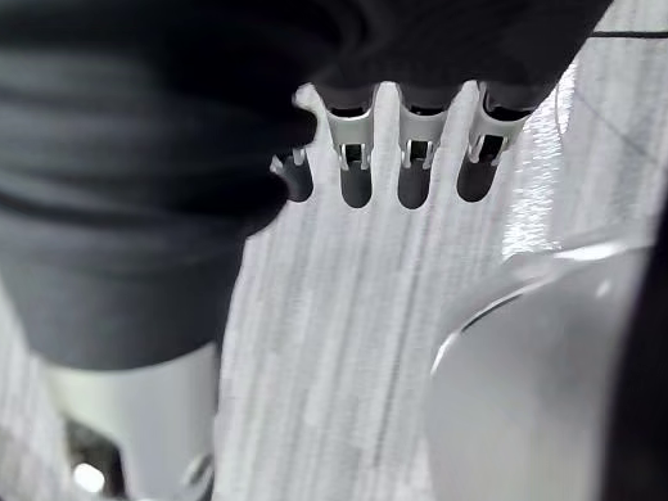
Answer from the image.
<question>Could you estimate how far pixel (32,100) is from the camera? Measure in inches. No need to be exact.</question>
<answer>2 inches.</answer>
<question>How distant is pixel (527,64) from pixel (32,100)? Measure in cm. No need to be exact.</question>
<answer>9 centimetres.</answer>
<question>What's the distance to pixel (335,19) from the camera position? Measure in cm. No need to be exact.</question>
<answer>6 centimetres.</answer>
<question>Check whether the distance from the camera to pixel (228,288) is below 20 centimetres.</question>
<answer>Yes.</answer>
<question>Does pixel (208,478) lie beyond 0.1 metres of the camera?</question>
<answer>No.</answer>
